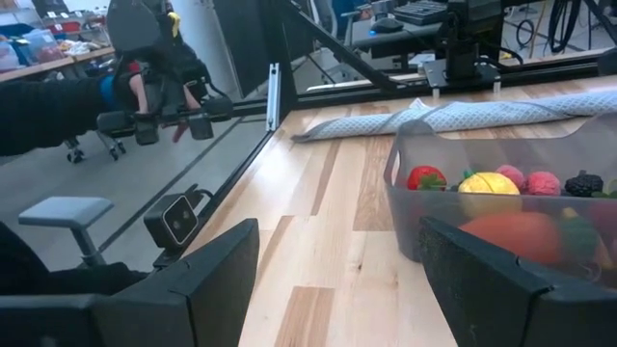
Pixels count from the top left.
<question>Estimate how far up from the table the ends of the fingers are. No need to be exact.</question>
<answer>Approx. 149 mm.</answer>
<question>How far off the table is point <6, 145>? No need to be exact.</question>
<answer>Approx. 108 mm.</answer>
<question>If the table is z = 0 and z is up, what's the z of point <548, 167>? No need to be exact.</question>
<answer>Approx. 29 mm.</answer>
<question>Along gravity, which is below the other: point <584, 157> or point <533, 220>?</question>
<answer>Point <584, 157>.</answer>
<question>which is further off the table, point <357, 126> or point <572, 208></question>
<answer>Point <572, 208>.</answer>
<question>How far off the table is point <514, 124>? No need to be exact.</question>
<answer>Approx. 0 mm.</answer>
